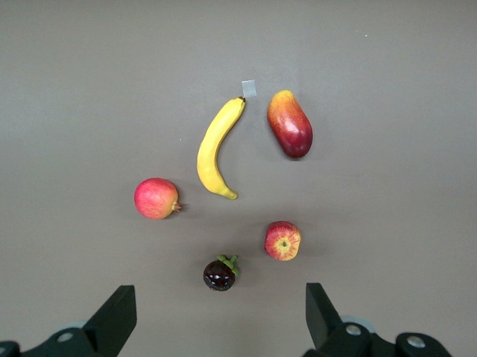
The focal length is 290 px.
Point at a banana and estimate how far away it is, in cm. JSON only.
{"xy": [211, 178], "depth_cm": 53.1}
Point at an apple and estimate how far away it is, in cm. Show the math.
Pixel: (284, 236)
Endpoints: (278, 260), (286, 221)
Size in pixels = sqrt((286 - 278)^2 + (260 - 221)^2) = 40 px
Real size ≈ 7.0 cm
Distance from the camera = focal length * real size / size in pixels = 290 * 7.0 / 40 = 50.8 cm
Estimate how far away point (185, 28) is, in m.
0.53
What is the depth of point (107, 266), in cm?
60.5
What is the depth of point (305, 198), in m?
0.56
